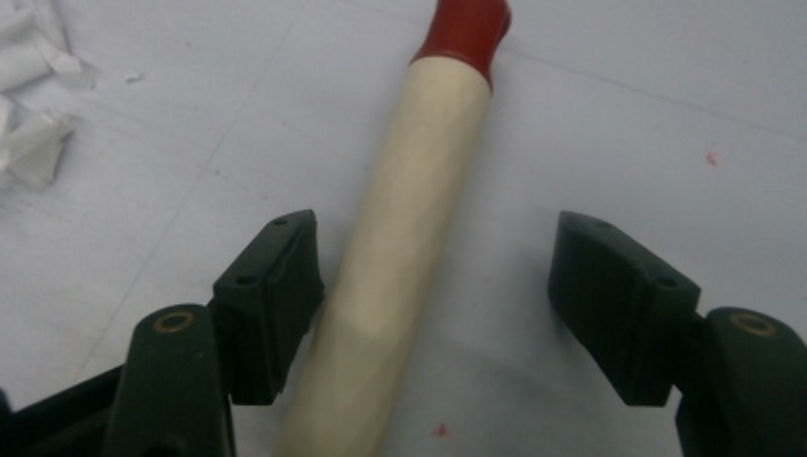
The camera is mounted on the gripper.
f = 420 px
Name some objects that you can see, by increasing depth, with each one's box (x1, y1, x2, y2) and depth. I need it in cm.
wooden rolling pin: [274, 0, 510, 457], 8.6 cm
crumpled white paper: [0, 95, 72, 189], 11.6 cm
crumpled white paper: [0, 0, 93, 91], 12.9 cm

